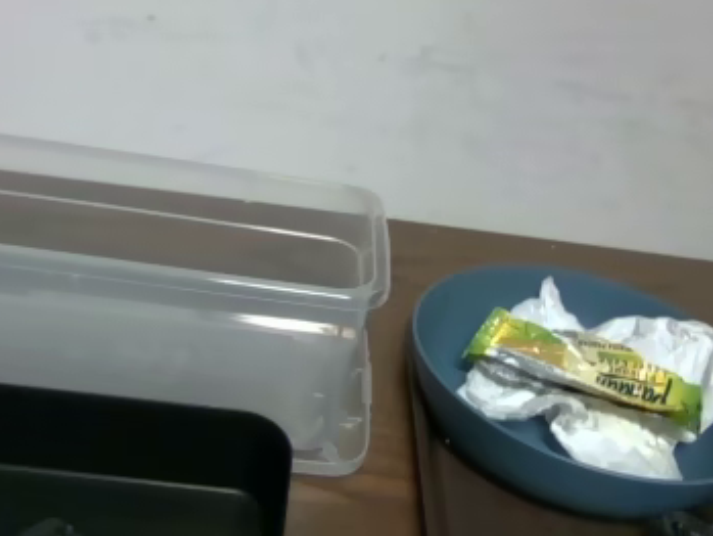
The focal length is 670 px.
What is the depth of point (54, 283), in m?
0.28
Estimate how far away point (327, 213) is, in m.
0.39
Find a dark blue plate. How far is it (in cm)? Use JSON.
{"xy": [515, 451], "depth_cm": 31.4}
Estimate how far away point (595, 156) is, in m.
0.59
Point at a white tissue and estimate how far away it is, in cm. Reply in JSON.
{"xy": [615, 438], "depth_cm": 36.1}
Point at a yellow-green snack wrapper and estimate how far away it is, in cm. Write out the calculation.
Pixel: (585, 363)
Edges: (479, 330), (699, 401)
Apparent size = sqrt((699 - 479)^2 + (401 - 330)^2) = 231 px
True size: about 13.0 cm
Depth = focal length * true size / apparent size = 670 * 13.0 / 231 = 37.7 cm
